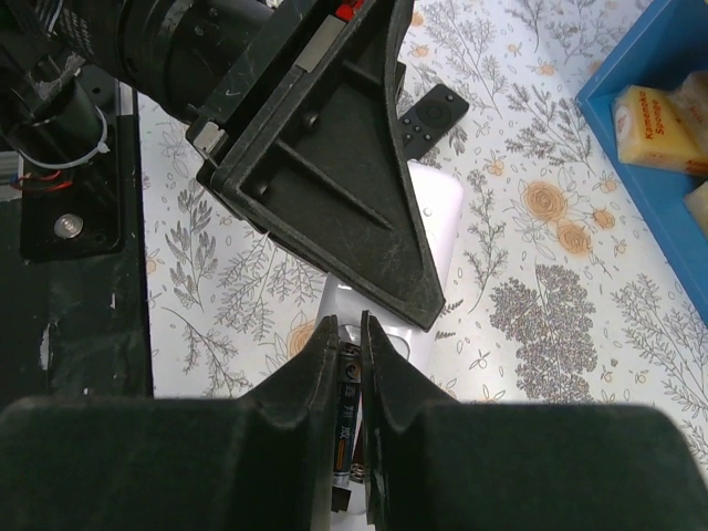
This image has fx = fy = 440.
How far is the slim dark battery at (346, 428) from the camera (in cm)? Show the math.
Actual size ≈ 4.5 cm
Opposite edges: (344, 487), (351, 344)
Apparent size = √((351 - 344)² + (487 - 344)²) = 143 px
Depth = focal length · actual size / apparent size = 440 · 4.5 / 143 = 13.8 cm
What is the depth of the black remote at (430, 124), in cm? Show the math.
Actual size ≈ 3.8 cm
Opposite edges: (413, 106), (442, 136)
Apparent size = √((442 - 413)² + (136 - 106)²) = 42 px
Depth = focal length · actual size / apparent size = 440 · 3.8 / 42 = 39.8 cm
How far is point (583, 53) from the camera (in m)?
0.454
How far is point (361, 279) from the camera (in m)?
0.146
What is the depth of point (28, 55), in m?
0.196
